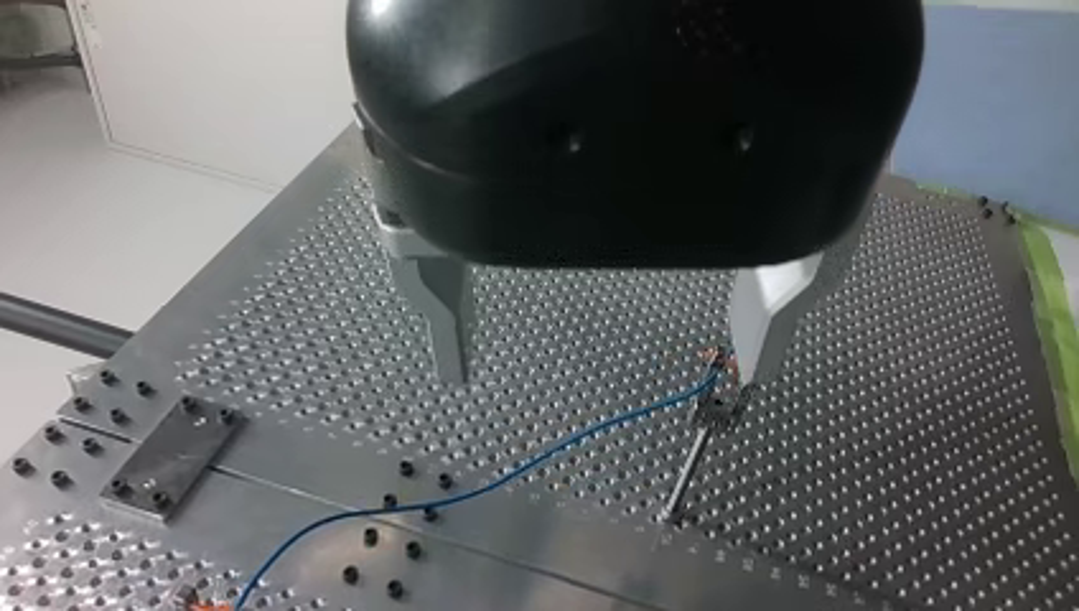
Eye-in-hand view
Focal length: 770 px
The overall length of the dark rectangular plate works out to 0.095 metres.
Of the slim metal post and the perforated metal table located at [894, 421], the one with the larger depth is the perforated metal table.
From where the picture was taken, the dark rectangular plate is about 0.552 metres away.
